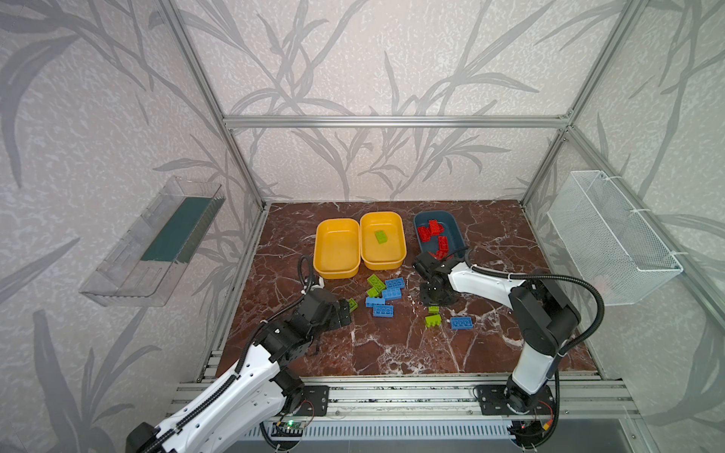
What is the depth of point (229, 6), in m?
0.730
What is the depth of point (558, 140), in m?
1.006
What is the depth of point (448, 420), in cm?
72.5
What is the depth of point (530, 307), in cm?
48.4
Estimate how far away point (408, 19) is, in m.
0.754
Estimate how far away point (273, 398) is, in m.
0.610
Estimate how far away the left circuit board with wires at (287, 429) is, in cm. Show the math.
Edges: (271, 429), (303, 429)
Physical size ≈ 8.0 cm
Apparent size = 303 - 271 = 32 px
Focal length ≈ 280 px
Distance from the camera = focal length * physical size / apparent size = 280 * 8.0 / 32 = 70.0 cm
